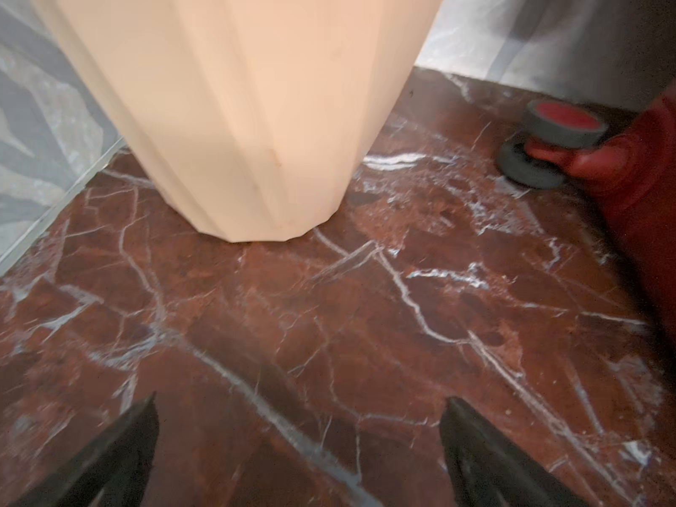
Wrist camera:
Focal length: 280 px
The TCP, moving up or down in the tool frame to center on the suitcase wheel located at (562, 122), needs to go 2.9 inches up.
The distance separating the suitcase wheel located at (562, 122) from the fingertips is 10.9 inches.
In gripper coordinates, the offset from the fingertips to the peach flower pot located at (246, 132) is 0.8 inches left, 3.0 inches up and 2.2 inches forward.
